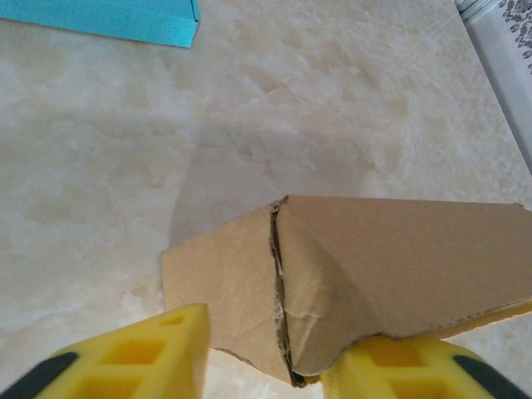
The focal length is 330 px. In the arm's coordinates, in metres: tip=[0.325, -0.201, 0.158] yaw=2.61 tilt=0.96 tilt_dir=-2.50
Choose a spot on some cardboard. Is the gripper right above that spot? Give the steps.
Cardboard: at (309, 276)
Where the gripper would land: (263, 321)
Gap right in the image ≈ 0.003 m
Gap up in the image ≈ 0.010 m
Image right, in the arm's axes = (cos(yaw), sin(yaw)) = (cos(2.61), sin(2.61)) = (-0.862, 0.507)
Image up, in the arm's axes = (-sin(yaw), cos(yaw)) = (-0.507, -0.862)
Move = gap right × image right + gap up × image up = 0.003 × (-0.862, 0.507) + 0.010 × (-0.507, -0.862) = (-0.008, -0.007) m
Target = tip + move = (0.325, -0.201) + (-0.008, -0.007) = (0.317, -0.208) m
Length of the move = √((-0.008)² + (-0.007)²) = 0.011 m
Lined up (within 0.02 m)? 0.011 < 0.02, so yes
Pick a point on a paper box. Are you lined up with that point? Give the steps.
Paper box: at (155, 21)
Where the gripper would land: (263, 321)
Gap right in the image ≈ -0.035 m
Gap up in the image ≈ 0.230 m
Image right, in the arm's axes = (cos(yaw), sin(yaw)) = (cos(2.61), sin(2.61)) = (-0.862, 0.507)
Image up, in the arm's axes = (-sin(yaw), cos(yaw)) = (-0.507, -0.862)
Move = gap right × image right + gap up × image up = -0.035 × (-0.862, 0.507) + 0.230 × (-0.507, -0.862) = (-0.086, -0.216) m
Target = tip + move = (0.325, -0.201) + (-0.086, -0.216) = (0.239, -0.417) m
Length of the move = √((-0.086)² + (-0.216)²) = 0.232 m
Lined up (within 0.02 m)? 0.232 ≥ 0.02, so no
